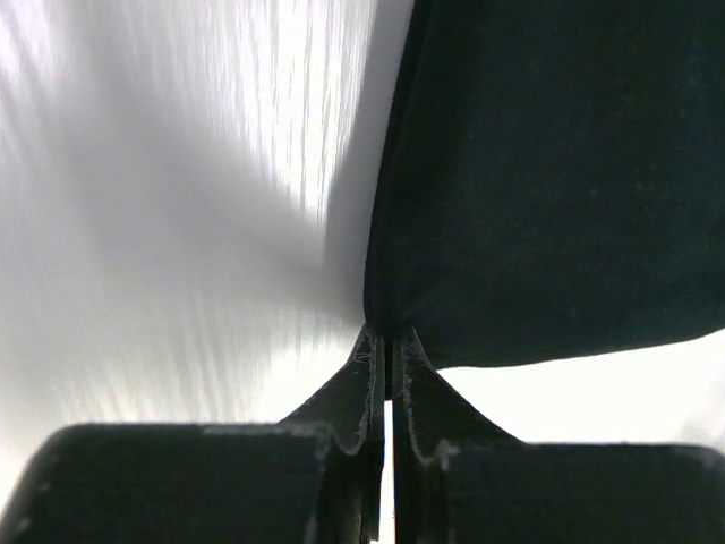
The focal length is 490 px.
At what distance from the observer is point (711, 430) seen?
0.372 meters

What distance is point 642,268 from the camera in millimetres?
185

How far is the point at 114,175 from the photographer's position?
0.103 meters

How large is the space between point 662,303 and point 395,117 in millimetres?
153

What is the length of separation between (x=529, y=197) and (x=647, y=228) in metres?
0.061

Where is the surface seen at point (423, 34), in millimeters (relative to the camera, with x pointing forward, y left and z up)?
(114, -14, 56)

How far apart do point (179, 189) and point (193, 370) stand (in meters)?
0.052

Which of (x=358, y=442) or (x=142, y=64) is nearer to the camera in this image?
(x=358, y=442)

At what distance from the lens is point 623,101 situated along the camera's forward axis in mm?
146

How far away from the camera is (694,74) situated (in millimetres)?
152

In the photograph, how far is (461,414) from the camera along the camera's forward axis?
80 mm

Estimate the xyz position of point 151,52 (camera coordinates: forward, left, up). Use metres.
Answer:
(0.095, 0.040, 0.041)

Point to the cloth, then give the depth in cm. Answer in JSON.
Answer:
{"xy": [607, 170], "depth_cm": 15.7}

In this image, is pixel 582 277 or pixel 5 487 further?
pixel 582 277

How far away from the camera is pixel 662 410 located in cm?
30.3

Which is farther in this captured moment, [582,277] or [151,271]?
[582,277]

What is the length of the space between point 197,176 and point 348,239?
0.141ft

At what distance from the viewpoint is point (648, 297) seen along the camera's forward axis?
19.6 cm
